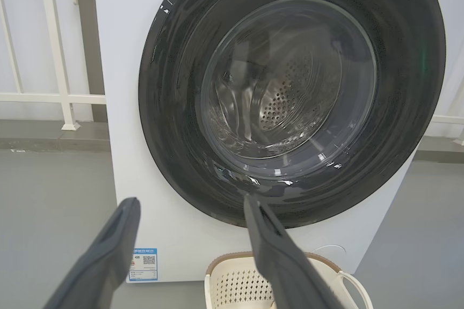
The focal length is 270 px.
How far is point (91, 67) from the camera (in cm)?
108.6
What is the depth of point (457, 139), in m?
1.41
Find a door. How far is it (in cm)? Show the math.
Position in the image: (179, 145)
Edge pixels: (138, 98), (438, 98)
Size in pixels = 438 − 138 = 300 px
Real size ≈ 45.7 cm
Depth = focal length × real size / size in pixels = 270 × 45.7 / 300 = 41.1 cm
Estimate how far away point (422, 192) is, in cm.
107.5
